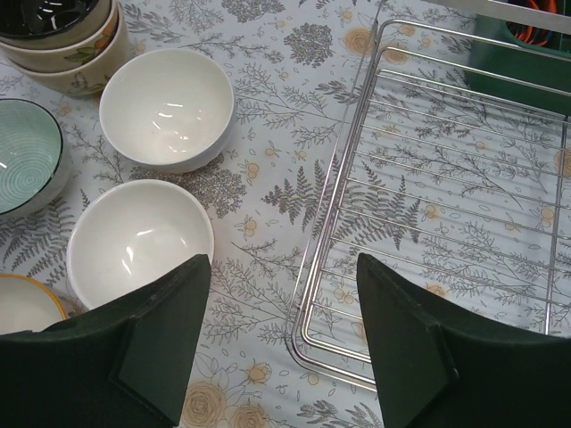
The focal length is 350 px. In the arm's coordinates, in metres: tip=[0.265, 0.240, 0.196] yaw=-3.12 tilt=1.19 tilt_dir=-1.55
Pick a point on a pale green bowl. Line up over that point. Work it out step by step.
Pale green bowl: at (34, 156)
Spot straight below the gripper: (286, 300)
Gap right in the picture: about -0.250 m
Gap up in the picture: about 0.135 m
Picture right, in the arm's axes = (cos(yaw), sin(yaw)) = (cos(-3.12), sin(-3.12)) = (-1.000, -0.022)
Picture up, in the arm's axes = (-sin(yaw), cos(yaw)) = (0.022, -1.000)
Move = gap right * picture right + gap up * picture up = -0.250 * (-1.000, -0.022) + 0.135 * (0.022, -1.000) = (0.253, -0.130) m
Target = tip + move = (0.265, 0.240) + (0.253, -0.130) = (0.518, 0.110) m
Length of the move = sqrt(0.253^2 + (-0.130)^2) = 0.284 m
Already lined up (within 0.02 m)? 0.284 >= 0.02, so no
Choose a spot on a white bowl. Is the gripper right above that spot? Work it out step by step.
White bowl: at (145, 226)
Spot straight below the gripper: (286, 300)
Gap right in the picture: about -0.135 m
Gap up in the picture: about 0.068 m
Picture right, in the arm's axes = (cos(yaw), sin(yaw)) = (cos(-3.12), sin(-3.12)) = (-1.000, -0.022)
Picture up, in the arm's axes = (-sin(yaw), cos(yaw)) = (0.022, -1.000)
Move = gap right * picture right + gap up * picture up = -0.135 * (-1.000, -0.022) + 0.068 * (0.022, -1.000) = (0.136, -0.065) m
Target = tip + move = (0.265, 0.240) + (0.136, -0.065) = (0.401, 0.175) m
Length of the move = sqrt(0.136^2 + (-0.065)^2) = 0.151 m
Lined up (within 0.02 m)? 0.151 >= 0.02, so no
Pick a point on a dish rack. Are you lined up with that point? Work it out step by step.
Dish rack: at (449, 180)
Spot straight below the gripper: (286, 300)
Gap right in the picture: about 0.165 m
Gap up in the picture: about 0.118 m
Picture right, in the arm's axes = (cos(yaw), sin(yaw)) = (cos(-3.12), sin(-3.12)) = (-1.000, -0.022)
Picture up, in the arm's axes = (-sin(yaw), cos(yaw)) = (0.022, -1.000)
Move = gap right * picture right + gap up * picture up = 0.165 * (-1.000, -0.022) + 0.118 * (0.022, -1.000) = (-0.162, -0.122) m
Target = tip + move = (0.265, 0.240) + (-0.162, -0.122) = (0.103, 0.118) m
Length of the move = sqrt((-0.162)^2 + (-0.122)^2) = 0.203 m
Lined up (within 0.02 m)? 0.203 >= 0.02, so no
